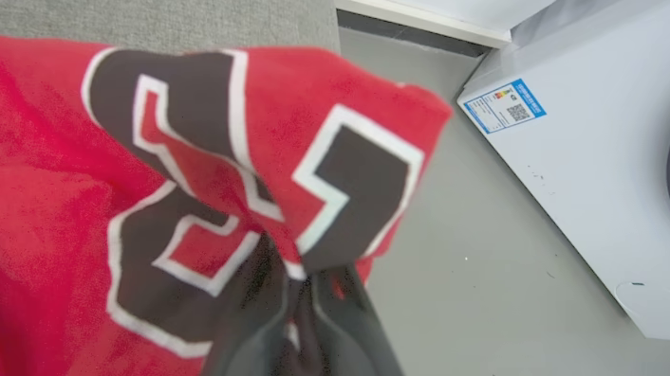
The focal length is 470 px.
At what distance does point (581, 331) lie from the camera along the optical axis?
0.806 metres

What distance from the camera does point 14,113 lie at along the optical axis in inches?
5.68

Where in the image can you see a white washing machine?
(602, 152)

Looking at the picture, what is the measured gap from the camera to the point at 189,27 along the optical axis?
21.2 centimetres

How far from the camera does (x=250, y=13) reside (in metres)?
0.235

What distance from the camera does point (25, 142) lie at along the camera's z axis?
14.4 cm

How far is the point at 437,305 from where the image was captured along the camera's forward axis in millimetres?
657

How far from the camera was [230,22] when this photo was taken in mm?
226
